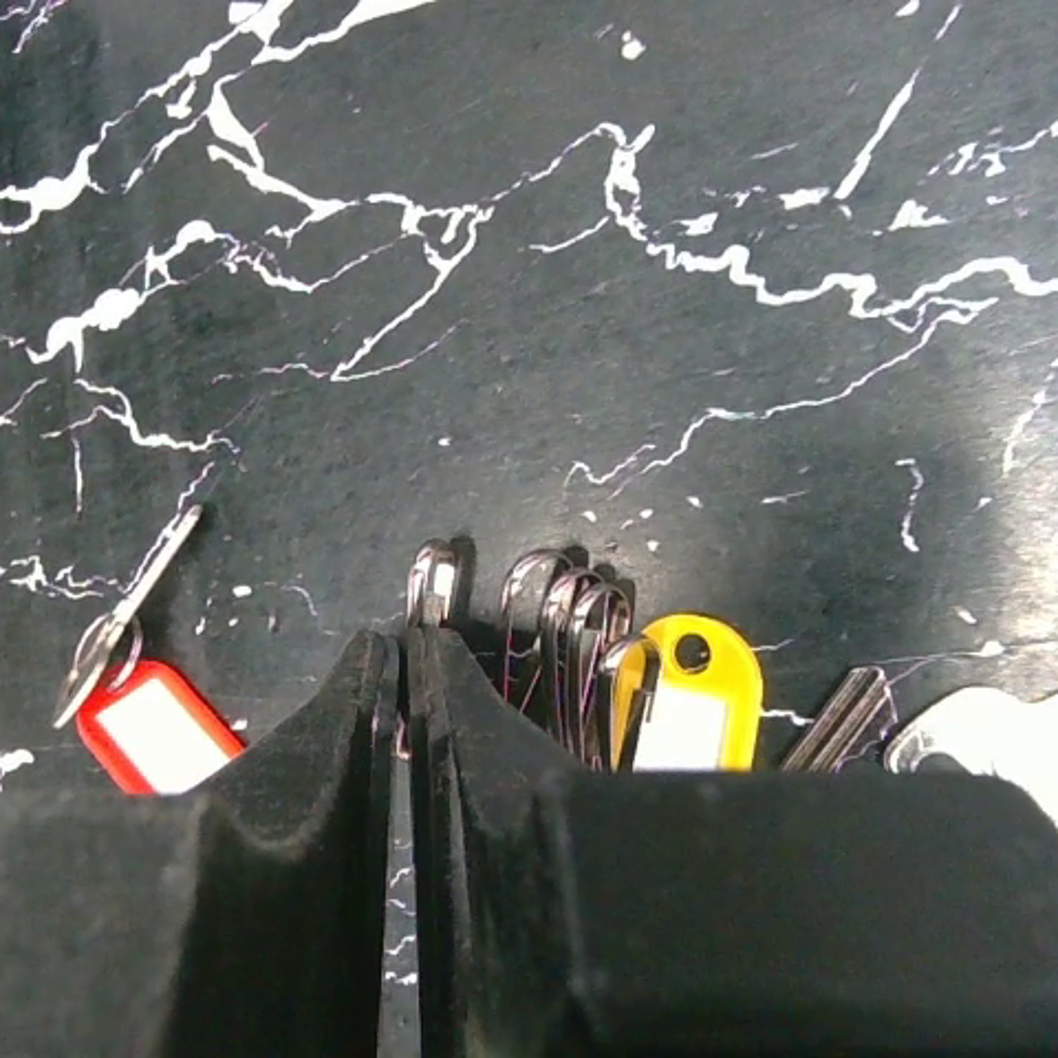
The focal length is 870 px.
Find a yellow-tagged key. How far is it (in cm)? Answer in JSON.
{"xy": [702, 726], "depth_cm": 13.1}
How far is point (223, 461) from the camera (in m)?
0.176
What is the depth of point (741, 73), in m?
0.131
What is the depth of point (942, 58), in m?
0.119
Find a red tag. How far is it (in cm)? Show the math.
Location: (153, 732)
Opposite edges: (106, 770), (199, 696)
Span in pixels = √((199 − 106)² + (770 − 696)²) = 119 px
True span ≈ 2.2 cm
Distance from the camera = focal length × true span / span in pixels = 870 × 2.2 / 119 = 16.1 cm
